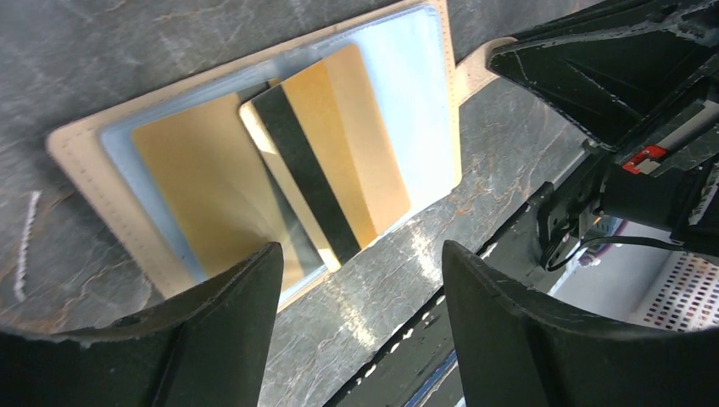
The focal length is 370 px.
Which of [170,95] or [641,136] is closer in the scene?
[170,95]

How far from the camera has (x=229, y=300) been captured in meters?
0.090

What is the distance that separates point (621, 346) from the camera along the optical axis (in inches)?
1.78

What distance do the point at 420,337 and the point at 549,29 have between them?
19.7 cm

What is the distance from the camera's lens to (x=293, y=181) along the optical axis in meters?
0.145

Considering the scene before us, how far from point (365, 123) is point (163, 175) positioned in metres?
0.080

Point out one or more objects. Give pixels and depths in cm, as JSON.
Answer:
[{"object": "orange-gold credit card", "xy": [339, 161], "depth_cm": 15.4}]

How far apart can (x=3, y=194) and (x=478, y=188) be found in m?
0.222

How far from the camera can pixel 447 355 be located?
0.903 ft

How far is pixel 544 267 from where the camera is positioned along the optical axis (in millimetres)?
315

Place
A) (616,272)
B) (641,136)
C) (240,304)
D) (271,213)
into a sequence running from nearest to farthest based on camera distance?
1. (240,304)
2. (271,213)
3. (641,136)
4. (616,272)

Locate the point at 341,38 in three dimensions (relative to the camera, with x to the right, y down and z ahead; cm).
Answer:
(-0.9, -6.5, 14.2)

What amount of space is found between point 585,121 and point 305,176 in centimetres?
14.8

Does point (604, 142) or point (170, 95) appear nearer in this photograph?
point (170, 95)

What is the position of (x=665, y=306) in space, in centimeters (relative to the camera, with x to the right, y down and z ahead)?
(45.7, 15.5, 55.2)

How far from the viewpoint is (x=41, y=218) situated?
10.9 cm

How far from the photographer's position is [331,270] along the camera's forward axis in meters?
0.171

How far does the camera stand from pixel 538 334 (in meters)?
0.067
